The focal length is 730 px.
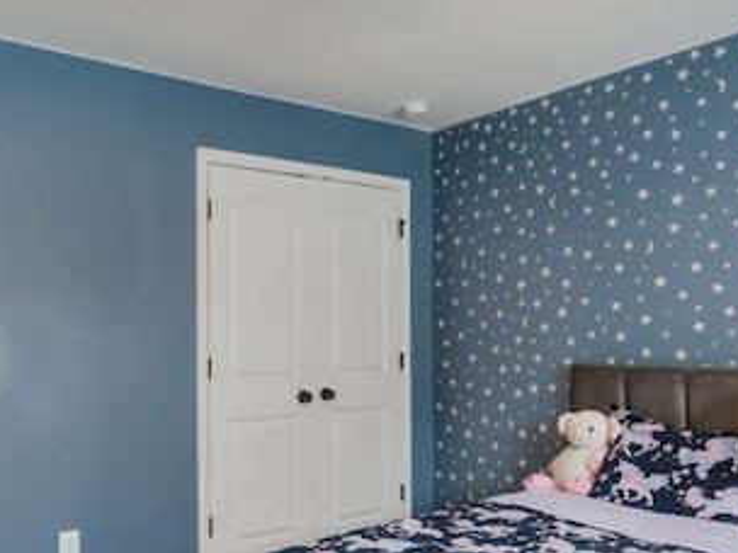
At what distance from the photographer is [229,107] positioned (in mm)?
3523

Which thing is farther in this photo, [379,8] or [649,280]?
[649,280]

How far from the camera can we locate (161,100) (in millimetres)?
3298

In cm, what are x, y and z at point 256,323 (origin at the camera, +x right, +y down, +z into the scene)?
(-56, 24, 352)

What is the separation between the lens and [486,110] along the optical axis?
157 inches

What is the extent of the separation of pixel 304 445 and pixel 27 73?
2.09 m

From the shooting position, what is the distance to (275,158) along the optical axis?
3.66 meters

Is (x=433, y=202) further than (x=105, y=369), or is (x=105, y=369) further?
(x=433, y=202)

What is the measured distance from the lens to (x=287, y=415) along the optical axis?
3.59 meters

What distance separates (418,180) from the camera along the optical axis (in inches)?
169

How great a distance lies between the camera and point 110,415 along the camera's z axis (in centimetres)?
302

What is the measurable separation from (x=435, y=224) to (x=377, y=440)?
1284 mm

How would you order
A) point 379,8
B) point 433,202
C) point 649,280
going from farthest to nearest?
point 433,202 → point 649,280 → point 379,8

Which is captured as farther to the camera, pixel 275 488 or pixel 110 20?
pixel 275 488

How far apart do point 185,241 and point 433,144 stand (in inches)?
67.0

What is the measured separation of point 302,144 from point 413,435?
171cm

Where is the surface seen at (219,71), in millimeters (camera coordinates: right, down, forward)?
(-670, -892, 3303)

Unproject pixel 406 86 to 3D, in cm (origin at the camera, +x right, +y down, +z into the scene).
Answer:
(16, -88, 359)

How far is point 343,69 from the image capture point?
3.34m

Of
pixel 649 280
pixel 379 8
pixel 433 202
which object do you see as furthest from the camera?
pixel 433 202

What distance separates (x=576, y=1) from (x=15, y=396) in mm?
2555

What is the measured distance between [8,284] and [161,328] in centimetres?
67

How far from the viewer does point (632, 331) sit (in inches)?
132
